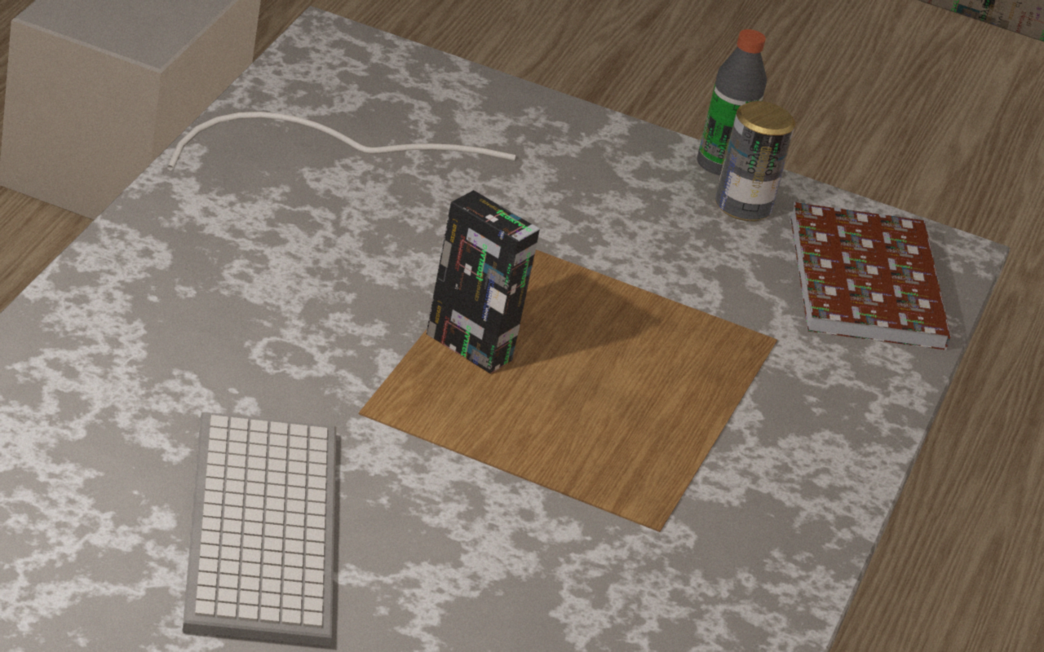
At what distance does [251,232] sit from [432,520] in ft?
1.574

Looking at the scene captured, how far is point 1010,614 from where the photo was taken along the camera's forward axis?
392.2cm

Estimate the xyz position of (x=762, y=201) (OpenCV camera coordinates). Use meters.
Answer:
(0.267, -0.138, 3.194)

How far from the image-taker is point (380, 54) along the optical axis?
3.370 meters

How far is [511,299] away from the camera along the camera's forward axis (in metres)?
2.847

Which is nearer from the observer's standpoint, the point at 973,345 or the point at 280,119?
the point at 280,119

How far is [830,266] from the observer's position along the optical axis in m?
3.129

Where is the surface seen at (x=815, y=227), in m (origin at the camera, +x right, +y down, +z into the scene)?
(0.325, -0.109, 3.187)

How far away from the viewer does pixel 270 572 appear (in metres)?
2.568

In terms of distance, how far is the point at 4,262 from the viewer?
418.2cm

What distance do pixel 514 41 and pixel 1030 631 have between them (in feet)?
5.117

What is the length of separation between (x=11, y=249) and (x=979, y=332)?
1486 millimetres

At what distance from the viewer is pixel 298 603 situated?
254.1 cm

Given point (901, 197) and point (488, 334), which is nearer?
point (488, 334)

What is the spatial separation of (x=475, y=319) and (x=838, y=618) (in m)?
0.483

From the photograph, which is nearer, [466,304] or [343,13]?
[466,304]

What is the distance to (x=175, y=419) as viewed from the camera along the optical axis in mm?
2750
